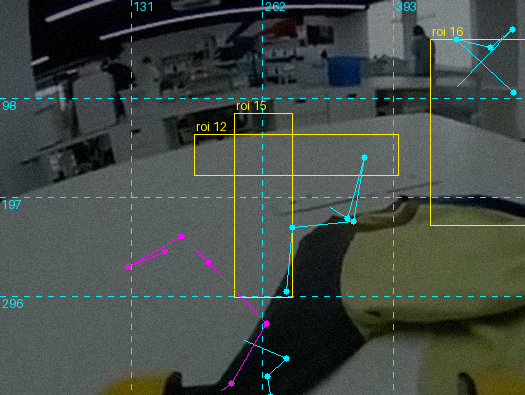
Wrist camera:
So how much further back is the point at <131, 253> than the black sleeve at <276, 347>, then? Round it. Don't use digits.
twenty-one centimetres

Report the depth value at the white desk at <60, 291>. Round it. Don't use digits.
forty centimetres

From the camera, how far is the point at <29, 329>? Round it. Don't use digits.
thirty-two centimetres

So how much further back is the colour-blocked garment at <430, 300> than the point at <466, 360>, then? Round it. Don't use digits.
five centimetres

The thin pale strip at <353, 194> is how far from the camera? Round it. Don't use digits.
fifty-four centimetres

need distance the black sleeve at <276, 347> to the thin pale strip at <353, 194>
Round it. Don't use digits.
thirty-four centimetres

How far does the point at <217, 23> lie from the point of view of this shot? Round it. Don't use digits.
six hundred twenty-eight centimetres

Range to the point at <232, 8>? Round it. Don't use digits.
five hundred ninety-nine centimetres

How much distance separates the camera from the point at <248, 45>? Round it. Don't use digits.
five hundred ninety-three centimetres

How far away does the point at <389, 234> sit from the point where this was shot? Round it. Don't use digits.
thirty-nine centimetres

